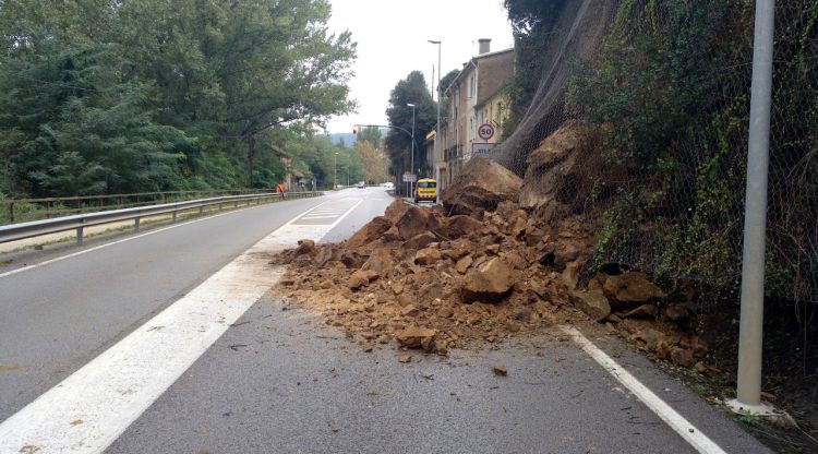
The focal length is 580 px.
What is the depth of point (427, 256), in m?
8.027
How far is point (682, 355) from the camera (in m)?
4.906
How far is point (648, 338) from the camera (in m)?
5.367
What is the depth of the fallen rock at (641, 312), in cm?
584.0
